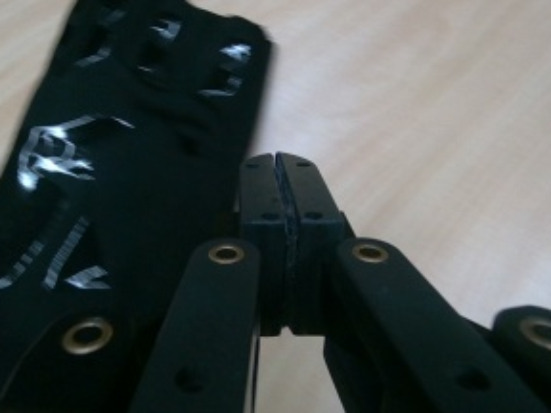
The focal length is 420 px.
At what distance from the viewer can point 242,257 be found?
0.252 feet

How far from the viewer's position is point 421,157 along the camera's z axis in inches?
6.75

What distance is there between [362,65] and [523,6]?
0.285 feet

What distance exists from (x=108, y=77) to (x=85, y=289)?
0.283ft

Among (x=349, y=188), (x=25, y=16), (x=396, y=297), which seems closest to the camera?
(x=396, y=297)

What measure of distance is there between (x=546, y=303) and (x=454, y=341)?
12.0 cm

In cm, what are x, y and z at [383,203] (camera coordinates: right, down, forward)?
(4.1, -0.1, 16.4)

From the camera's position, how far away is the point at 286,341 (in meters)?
0.145

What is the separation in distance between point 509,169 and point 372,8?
97mm

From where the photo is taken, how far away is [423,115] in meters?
0.179

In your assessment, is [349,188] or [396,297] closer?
[396,297]

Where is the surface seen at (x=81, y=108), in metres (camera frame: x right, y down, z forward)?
(-0.078, -0.040, 0.159)

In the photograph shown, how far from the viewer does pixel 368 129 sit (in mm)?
175

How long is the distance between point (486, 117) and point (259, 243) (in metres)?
0.140

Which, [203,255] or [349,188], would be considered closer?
[203,255]

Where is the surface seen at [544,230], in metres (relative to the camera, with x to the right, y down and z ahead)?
(0.101, 0.009, 0.163)

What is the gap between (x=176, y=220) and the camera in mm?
143

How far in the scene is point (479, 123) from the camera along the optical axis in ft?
0.585

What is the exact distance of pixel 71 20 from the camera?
0.183 m

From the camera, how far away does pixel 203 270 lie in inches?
2.83

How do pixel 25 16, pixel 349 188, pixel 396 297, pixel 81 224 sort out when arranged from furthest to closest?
pixel 25 16
pixel 349 188
pixel 81 224
pixel 396 297

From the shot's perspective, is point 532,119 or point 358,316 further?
point 532,119

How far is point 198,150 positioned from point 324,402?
9.8cm
